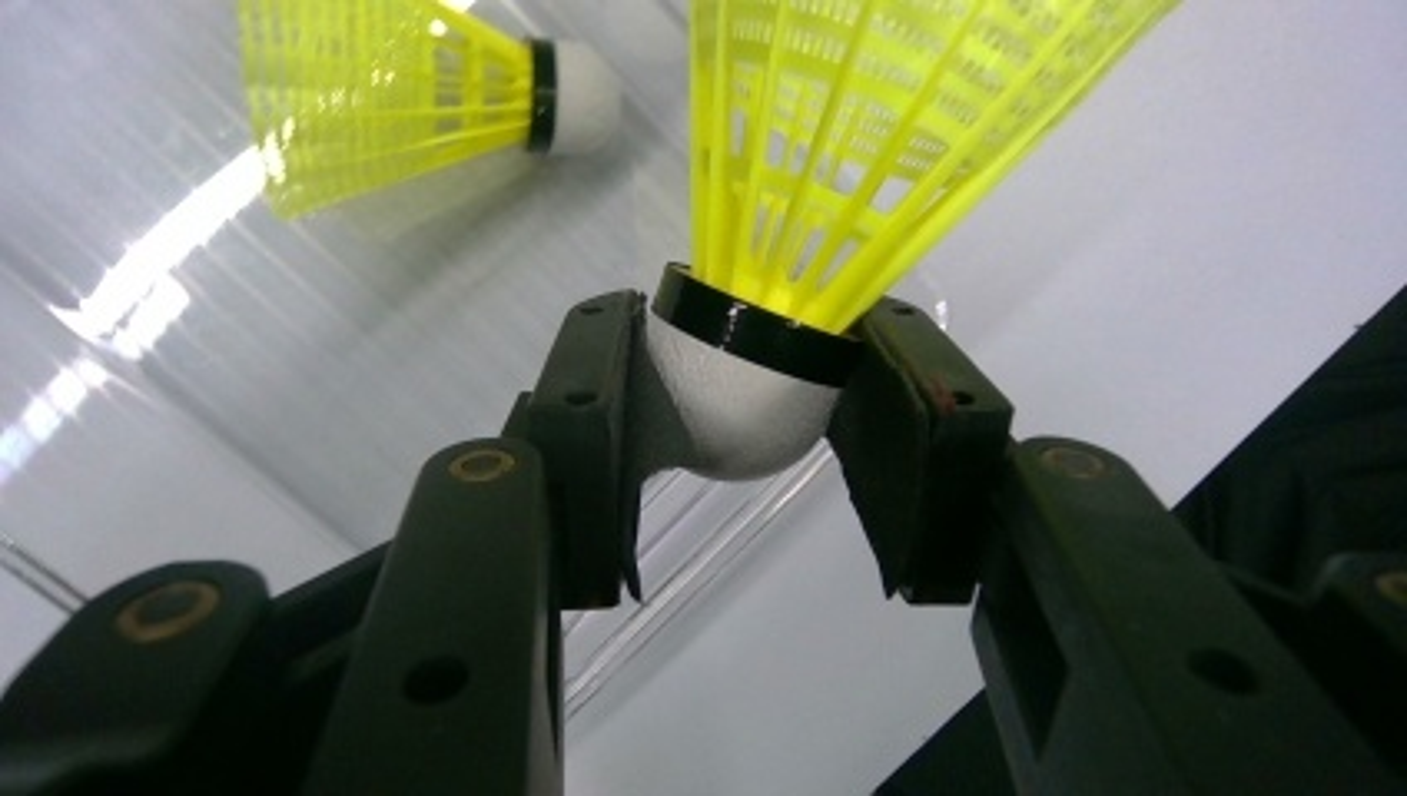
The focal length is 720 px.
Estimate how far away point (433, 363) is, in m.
0.203
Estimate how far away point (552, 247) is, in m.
0.203
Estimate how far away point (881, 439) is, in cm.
9.1
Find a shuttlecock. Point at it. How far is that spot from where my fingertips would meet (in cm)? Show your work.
Where the fingertips would meet: at (735, 367), depth ≈ 10.8 cm
Shuttlecock: at (393, 91), depth ≈ 14.9 cm
Forward = object depth − fingertip depth = 14.9 − 10.8 = 4.1 cm
Right of the fingertips ≈ -7.0 cm
Down from the fingertips ≈ -6.0 cm
Distance = √(forward² + right² + down²) = √(4.1² + (-7.0)² + (-6.0)²) = 10.1 cm
